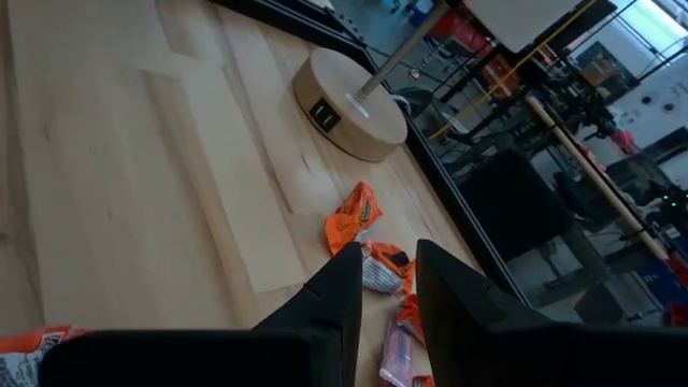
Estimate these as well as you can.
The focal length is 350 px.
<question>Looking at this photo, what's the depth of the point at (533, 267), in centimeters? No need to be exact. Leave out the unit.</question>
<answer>267</answer>
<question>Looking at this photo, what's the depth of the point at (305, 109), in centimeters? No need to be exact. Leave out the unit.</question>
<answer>34</answer>
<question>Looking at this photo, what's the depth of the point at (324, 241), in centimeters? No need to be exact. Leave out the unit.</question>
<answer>26</answer>
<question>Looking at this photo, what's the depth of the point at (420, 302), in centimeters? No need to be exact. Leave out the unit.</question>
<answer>9</answer>
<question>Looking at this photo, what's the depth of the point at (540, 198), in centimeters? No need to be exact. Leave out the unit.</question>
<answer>210</answer>
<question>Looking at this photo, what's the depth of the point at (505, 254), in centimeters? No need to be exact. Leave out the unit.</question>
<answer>224</answer>
